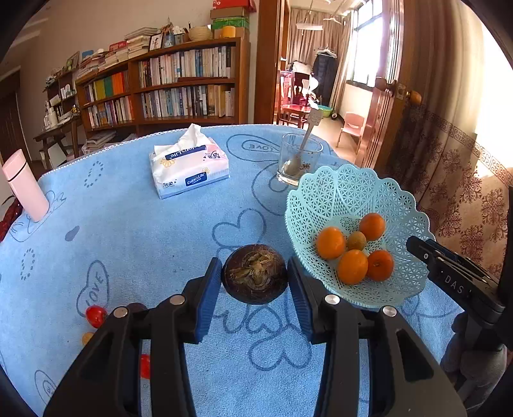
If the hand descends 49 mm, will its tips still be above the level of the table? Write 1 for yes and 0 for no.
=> 1
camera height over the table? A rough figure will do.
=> The camera is at 204 mm.
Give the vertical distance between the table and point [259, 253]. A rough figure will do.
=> Its height is 102 mm.
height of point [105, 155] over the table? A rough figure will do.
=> Its height is 25 mm.
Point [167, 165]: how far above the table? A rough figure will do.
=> Its height is 45 mm.
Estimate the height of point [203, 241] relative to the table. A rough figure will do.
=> Its height is 0 mm.
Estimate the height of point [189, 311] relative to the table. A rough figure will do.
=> It's 122 mm up.
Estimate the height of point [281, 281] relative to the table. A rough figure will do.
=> It's 94 mm up.
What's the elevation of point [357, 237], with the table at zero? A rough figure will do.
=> Its height is 31 mm.
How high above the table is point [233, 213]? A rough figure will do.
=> Its height is 0 mm.
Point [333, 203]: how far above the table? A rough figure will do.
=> It's 17 mm up.
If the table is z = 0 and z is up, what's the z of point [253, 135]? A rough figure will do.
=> Its height is 15 mm.
